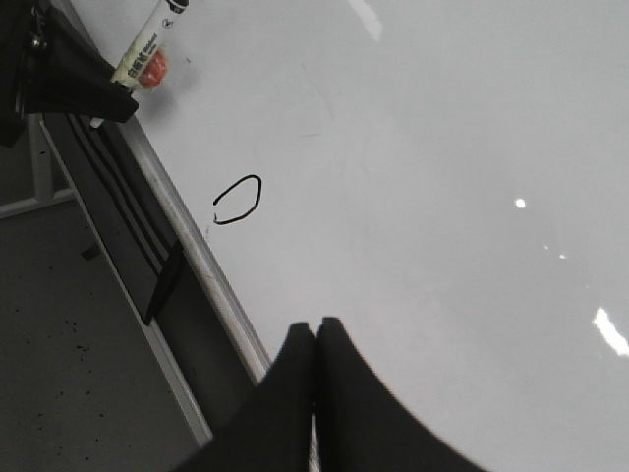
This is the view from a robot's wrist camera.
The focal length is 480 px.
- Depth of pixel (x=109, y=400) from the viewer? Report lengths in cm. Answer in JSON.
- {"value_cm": 110.7}
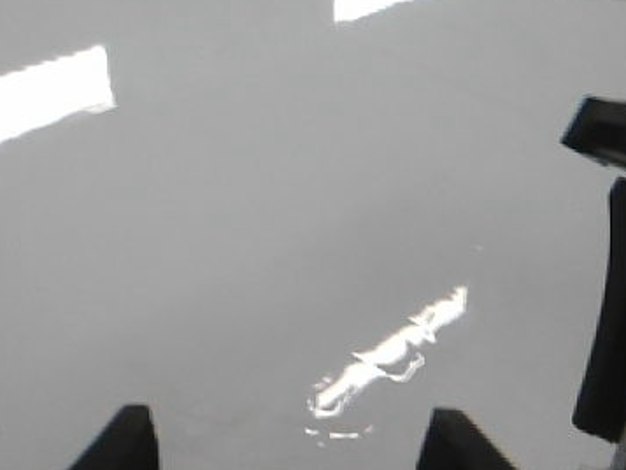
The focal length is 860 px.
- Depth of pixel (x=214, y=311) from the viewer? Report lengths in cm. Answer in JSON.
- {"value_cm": 36.8}
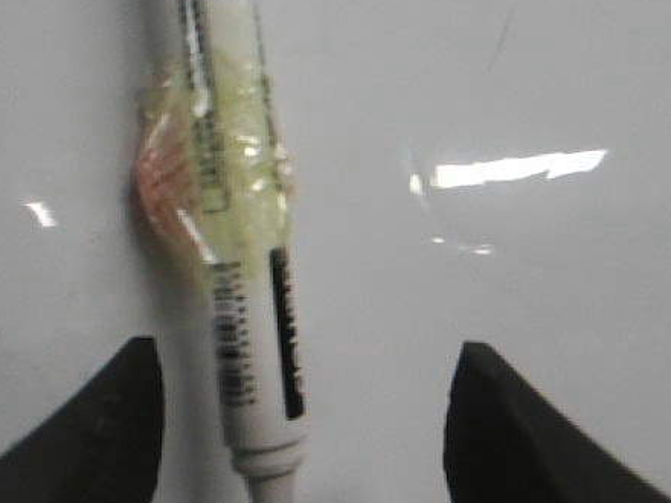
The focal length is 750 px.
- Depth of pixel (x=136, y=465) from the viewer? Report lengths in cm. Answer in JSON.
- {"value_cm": 9.6}
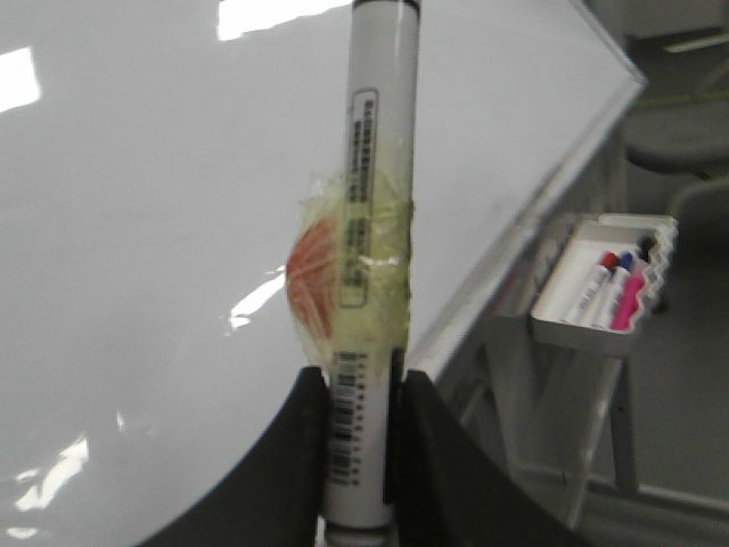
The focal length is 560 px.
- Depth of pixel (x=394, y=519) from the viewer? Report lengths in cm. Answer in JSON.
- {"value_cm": 10.5}
